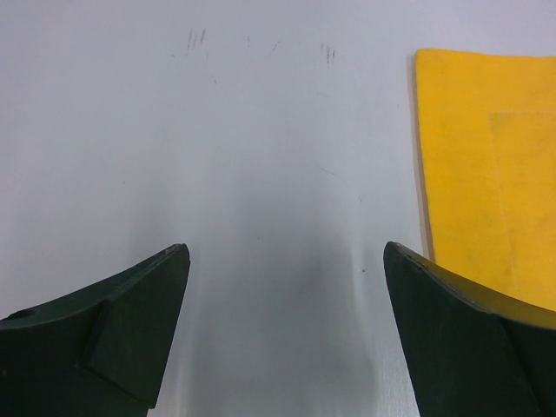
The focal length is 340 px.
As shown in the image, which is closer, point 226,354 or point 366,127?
point 226,354

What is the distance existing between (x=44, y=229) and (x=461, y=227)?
8.99 inches

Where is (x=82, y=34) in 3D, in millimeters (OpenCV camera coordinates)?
(-143, -125, 240)

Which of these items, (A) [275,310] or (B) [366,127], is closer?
(A) [275,310]

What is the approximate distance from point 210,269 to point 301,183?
0.226ft

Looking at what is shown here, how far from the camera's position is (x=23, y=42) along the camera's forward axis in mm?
237

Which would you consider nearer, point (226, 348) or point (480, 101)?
point (226, 348)

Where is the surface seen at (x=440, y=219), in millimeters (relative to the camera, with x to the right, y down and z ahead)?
(86, 6, 185)

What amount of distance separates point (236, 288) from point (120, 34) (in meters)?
0.201

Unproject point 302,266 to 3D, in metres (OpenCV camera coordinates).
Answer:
(0.011, 0.030, 0.177)

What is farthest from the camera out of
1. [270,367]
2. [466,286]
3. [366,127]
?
[366,127]

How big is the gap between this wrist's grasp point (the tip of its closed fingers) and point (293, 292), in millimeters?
32

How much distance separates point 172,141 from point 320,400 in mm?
162

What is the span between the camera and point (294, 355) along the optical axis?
0.161 meters

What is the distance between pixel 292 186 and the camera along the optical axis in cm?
19.4

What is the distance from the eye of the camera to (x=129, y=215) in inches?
7.38

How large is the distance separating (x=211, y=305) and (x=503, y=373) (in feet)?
0.428

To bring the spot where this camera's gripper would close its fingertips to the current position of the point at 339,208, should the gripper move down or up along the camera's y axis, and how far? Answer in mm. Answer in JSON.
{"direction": "up", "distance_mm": 19}

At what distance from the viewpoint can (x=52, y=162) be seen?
0.201 m

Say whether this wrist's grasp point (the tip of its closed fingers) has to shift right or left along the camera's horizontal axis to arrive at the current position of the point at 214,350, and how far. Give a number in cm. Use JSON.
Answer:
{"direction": "left", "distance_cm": 3.4}

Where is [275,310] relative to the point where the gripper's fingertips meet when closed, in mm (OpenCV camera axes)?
(-4, 31, 19)

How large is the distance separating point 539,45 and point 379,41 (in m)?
0.111

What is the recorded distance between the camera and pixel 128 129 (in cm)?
20.9

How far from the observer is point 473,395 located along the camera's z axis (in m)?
0.079

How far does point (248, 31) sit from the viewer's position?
239 millimetres

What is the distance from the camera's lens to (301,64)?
0.227 metres

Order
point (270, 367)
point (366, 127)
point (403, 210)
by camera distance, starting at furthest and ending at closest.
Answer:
1. point (366, 127)
2. point (403, 210)
3. point (270, 367)
